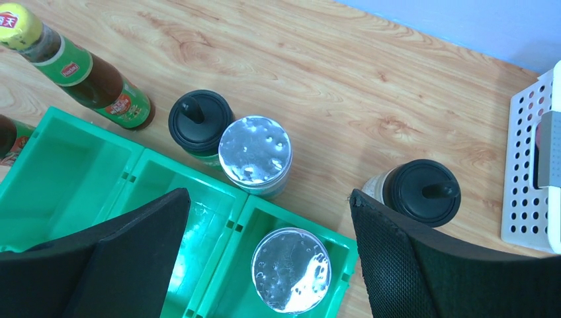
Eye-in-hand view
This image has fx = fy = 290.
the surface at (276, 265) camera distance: 0.20 meters
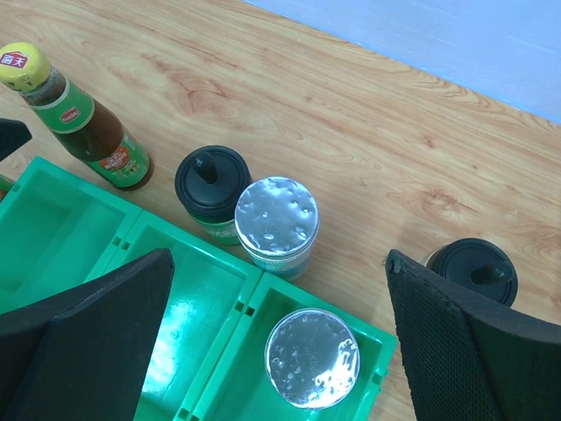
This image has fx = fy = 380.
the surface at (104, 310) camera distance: 0.10 meters
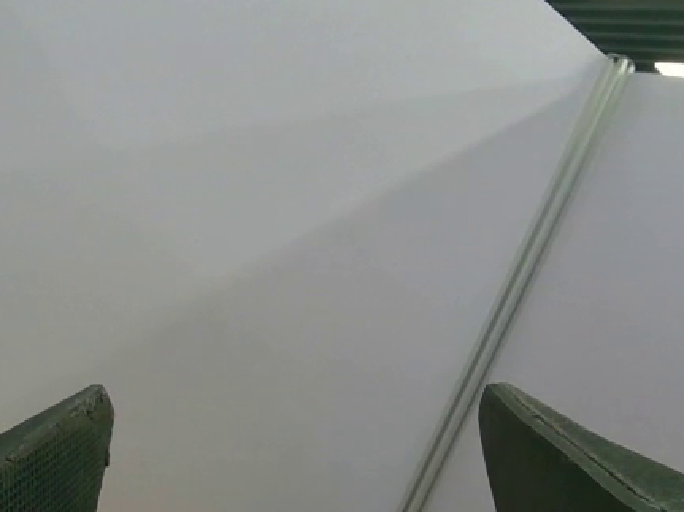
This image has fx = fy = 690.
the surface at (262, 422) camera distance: 0.86 meters
